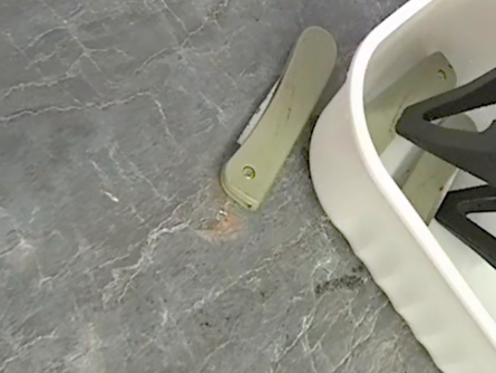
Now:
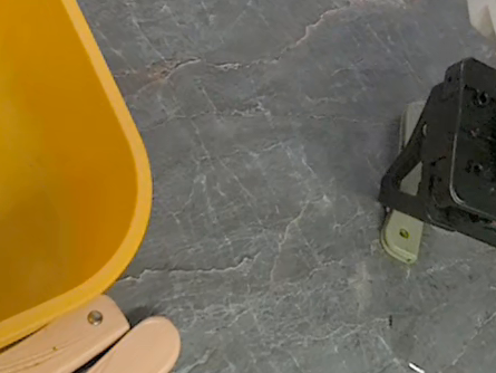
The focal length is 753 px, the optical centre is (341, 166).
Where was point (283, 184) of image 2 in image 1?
out of view
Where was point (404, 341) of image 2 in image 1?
out of view
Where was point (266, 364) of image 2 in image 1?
out of view
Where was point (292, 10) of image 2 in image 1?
out of view
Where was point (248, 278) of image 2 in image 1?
out of view
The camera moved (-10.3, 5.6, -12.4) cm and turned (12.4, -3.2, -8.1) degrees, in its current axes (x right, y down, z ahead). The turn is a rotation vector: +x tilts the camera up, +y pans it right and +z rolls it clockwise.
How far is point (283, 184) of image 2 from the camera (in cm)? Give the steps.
Match in image 1: out of view, so can't triangulate
Estimated depth ≈ 39.4 cm
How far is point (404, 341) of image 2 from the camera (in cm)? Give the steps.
Match in image 1: out of view, so can't triangulate
Estimated depth ≈ 38.9 cm
